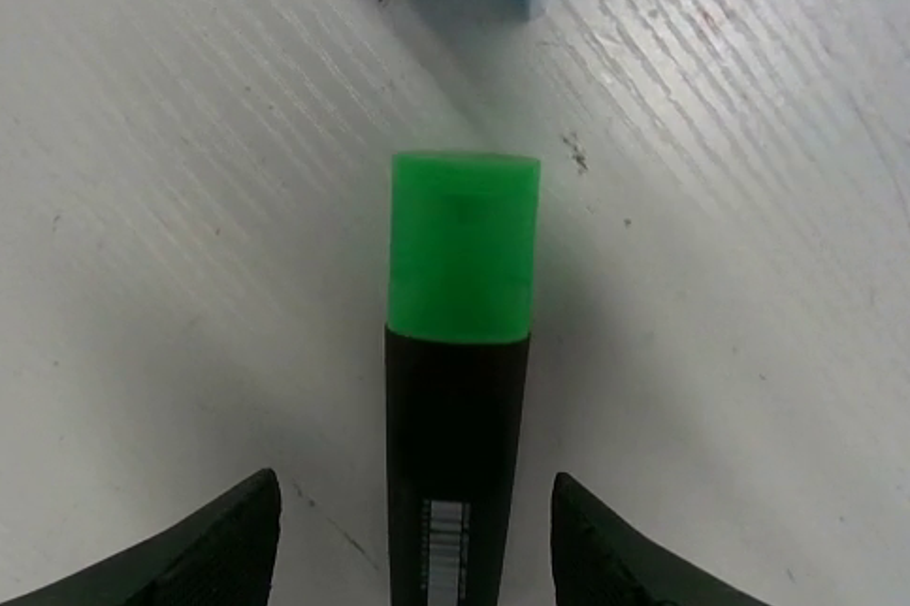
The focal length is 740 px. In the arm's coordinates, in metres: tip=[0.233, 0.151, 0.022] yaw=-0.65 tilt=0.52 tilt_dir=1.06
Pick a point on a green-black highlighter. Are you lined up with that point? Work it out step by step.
Green-black highlighter: at (466, 207)
Going straight down, the gripper lands at: (412, 487)
Error right in the picture ≈ 0.010 m
Error up in the picture ≈ 0.056 m
Picture right, in the arm's axes = (cos(yaw), sin(yaw)) = (cos(-0.65), sin(-0.65)) = (0.796, -0.605)
Picture up, in the arm's axes = (-sin(yaw), cos(yaw)) = (0.605, 0.796)
Move = error right × picture right + error up × picture up = 0.010 × (0.796, -0.605) + 0.056 × (0.605, 0.796) = (0.042, 0.039) m
Target = tip + move = (0.233, 0.151) + (0.042, 0.039) = (0.275, 0.190) m
Length of the move = √(0.042² + 0.039²) = 0.057 m
Lined up (within 0.02 m)? 0.057 ≥ 0.02, so no
